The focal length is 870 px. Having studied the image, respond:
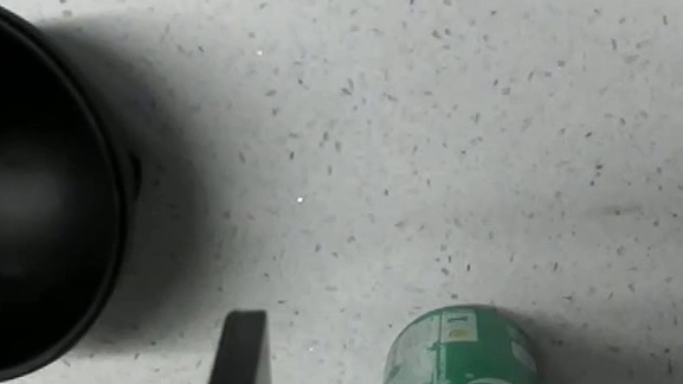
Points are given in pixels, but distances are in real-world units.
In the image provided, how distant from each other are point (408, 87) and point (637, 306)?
0.370ft

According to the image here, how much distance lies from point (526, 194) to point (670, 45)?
66 millimetres

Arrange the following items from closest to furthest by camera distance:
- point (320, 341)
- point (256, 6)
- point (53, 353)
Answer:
point (53, 353), point (256, 6), point (320, 341)

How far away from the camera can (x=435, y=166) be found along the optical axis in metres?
0.30

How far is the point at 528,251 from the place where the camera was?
0.31 metres

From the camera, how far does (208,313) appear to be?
323mm

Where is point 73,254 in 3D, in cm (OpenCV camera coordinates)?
(-9.1, 2.1, 29.5)

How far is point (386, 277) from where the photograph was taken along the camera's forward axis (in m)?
0.31

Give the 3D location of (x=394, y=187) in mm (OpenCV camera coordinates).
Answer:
(19, -1, 305)

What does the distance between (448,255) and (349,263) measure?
3.5 centimetres

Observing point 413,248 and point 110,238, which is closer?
point 110,238

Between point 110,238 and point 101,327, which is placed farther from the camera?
point 101,327

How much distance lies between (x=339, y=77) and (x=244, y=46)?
0.03 m

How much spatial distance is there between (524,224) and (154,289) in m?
0.14

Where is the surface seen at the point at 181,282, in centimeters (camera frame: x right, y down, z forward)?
(-5.9, 3.4, 32.0)

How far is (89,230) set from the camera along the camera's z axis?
0.29 metres

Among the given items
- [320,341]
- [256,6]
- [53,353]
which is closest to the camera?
[53,353]

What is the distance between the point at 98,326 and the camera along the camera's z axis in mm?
326

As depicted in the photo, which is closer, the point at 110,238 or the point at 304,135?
the point at 110,238

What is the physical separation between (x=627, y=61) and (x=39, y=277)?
21.1cm

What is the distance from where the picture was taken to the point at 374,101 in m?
0.30

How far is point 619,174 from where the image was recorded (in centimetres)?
29.7

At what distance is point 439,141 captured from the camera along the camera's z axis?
30.0 centimetres
